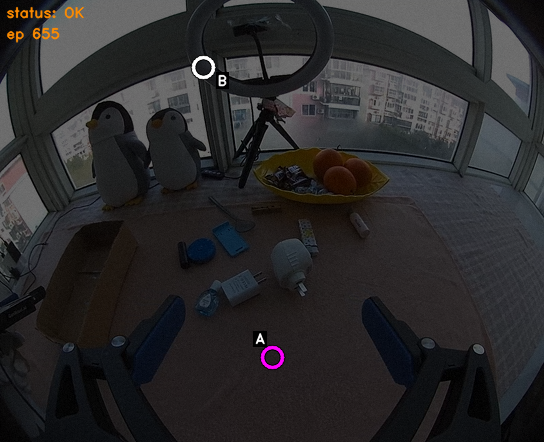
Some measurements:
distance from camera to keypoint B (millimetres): 280
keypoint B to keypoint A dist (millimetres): 483
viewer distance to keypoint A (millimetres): 234
